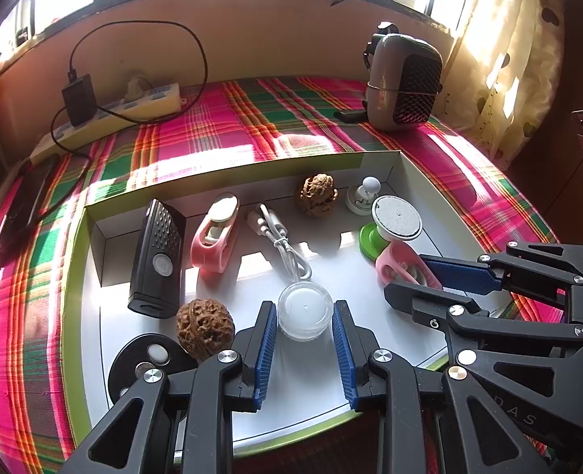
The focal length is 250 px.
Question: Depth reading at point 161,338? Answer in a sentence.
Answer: Point 161,338 appears at a camera distance of 3.8 in.

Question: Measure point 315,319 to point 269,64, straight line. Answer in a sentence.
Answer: The actual distance between point 315,319 and point 269,64 is close to 18.0 in.

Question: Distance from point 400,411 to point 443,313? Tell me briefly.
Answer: Straight-line distance, point 443,313 to point 400,411: 2.4 in.

